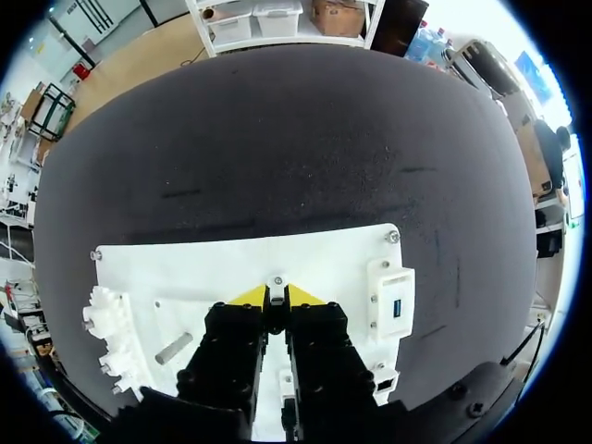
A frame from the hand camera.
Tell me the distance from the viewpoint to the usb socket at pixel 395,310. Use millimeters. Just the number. 102
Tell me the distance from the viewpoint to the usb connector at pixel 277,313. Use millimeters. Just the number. 94
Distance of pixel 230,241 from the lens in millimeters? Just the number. 132
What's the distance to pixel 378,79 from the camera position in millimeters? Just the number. 159
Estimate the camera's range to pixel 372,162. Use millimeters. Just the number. 145
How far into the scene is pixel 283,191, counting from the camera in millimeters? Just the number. 143
